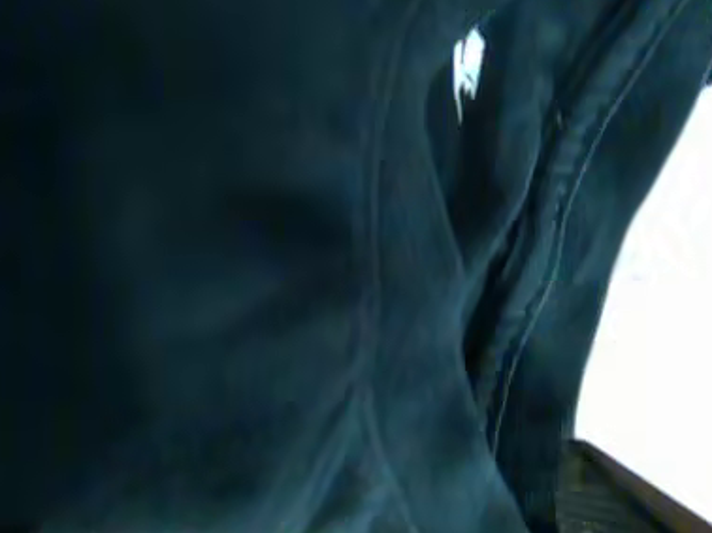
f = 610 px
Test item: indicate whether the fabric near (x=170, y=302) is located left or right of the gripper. left
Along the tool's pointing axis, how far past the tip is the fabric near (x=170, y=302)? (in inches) 1.3 in
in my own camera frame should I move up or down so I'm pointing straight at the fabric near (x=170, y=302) up
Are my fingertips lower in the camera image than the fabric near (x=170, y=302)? yes
